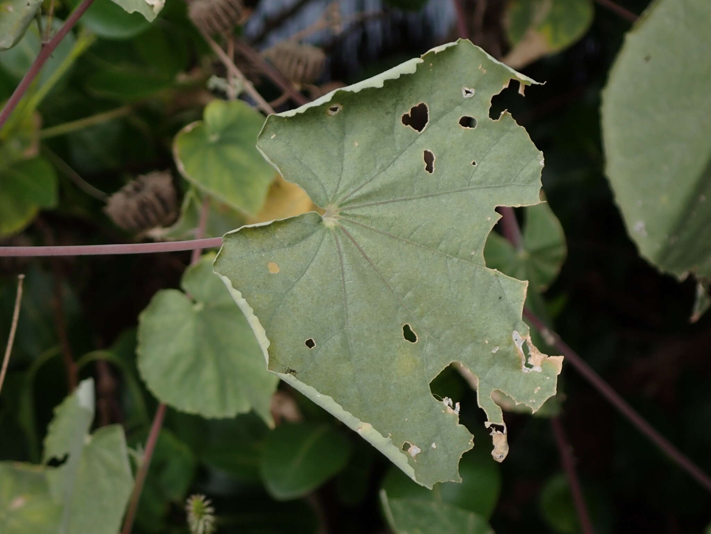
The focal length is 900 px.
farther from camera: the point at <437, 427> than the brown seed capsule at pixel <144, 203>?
no
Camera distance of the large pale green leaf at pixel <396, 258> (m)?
0.183 metres
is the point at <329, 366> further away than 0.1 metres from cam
yes
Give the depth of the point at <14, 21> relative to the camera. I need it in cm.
18.0 centimetres
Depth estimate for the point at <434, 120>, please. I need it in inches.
7.2 inches
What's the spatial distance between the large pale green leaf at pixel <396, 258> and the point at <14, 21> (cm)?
9.0 centimetres
